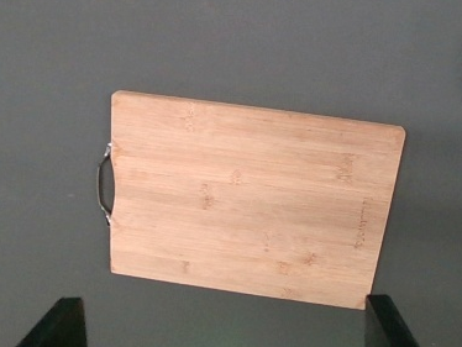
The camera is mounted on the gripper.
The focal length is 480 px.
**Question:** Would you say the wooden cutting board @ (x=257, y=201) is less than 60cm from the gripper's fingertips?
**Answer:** yes

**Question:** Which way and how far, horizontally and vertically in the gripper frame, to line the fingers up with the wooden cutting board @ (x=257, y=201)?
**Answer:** right: 1.0cm, down: 3.8cm

